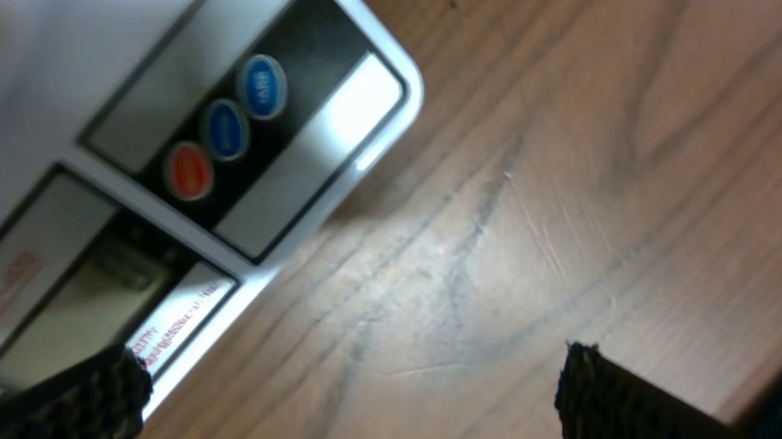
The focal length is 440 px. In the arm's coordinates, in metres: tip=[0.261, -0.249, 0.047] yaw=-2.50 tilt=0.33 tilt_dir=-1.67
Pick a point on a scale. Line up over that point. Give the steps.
Scale: at (182, 137)
Where the gripper would land: (316, 285)
Gap right in the image ≈ -0.037 m
Gap up in the image ≈ 0.049 m
Image right, in the arm's axes = (cos(yaw), sin(yaw)) = (cos(-2.50), sin(-2.50)) = (-0.801, -0.598)
Image up, in the arm's axes = (-sin(yaw), cos(yaw)) = (0.598, -0.801)
Move = gap right · image right + gap up · image up = -0.037 · (-0.801, -0.598) + 0.049 · (0.598, -0.801) = (0.059, -0.017) m
Goal = tip + move = (0.261, -0.249) + (0.059, -0.017) = (0.320, -0.266) m
Distance to move = √(0.059² + (-0.017)²) = 0.061 m
Lined up to begin with (within 0.02 m)? 0.061 ≥ 0.02, so no
